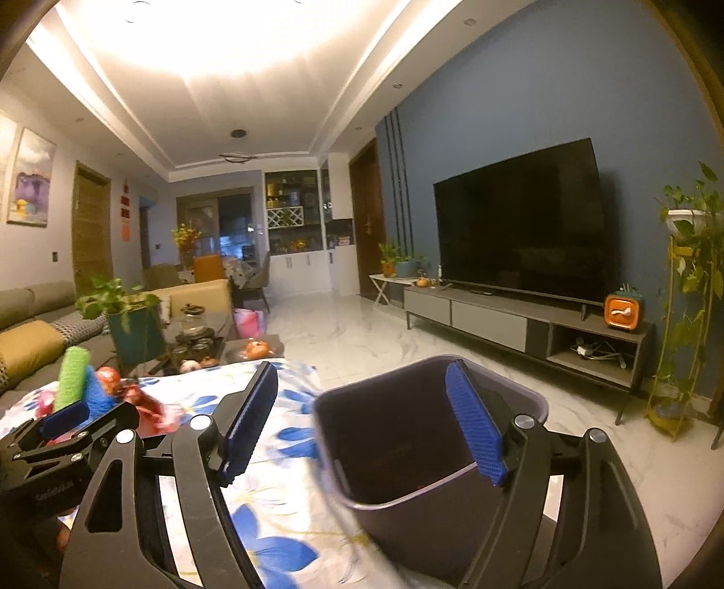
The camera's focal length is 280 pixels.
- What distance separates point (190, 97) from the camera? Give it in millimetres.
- 2017 mm
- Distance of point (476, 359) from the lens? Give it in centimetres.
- 167.4 cm
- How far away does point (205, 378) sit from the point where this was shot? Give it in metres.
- 0.454 m
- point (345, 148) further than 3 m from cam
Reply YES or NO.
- YES
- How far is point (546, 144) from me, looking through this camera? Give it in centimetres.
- 121.3 cm
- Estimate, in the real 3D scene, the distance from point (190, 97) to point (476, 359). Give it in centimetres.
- 367.0 cm
